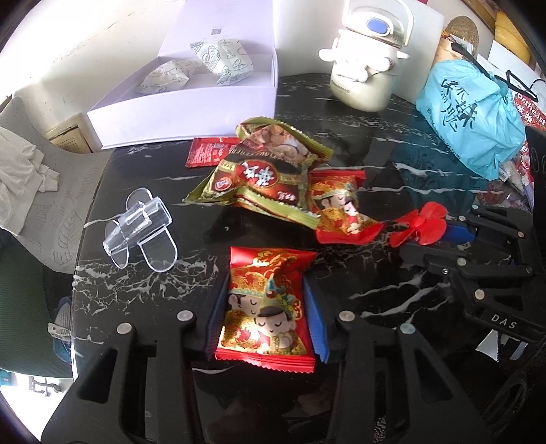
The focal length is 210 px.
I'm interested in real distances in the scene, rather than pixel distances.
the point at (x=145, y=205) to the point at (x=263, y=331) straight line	11 centimeters
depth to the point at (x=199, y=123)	19 centimeters
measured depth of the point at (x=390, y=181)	19 centimeters
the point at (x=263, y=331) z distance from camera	9 centimeters
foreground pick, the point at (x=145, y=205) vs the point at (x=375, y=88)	The point at (x=145, y=205)
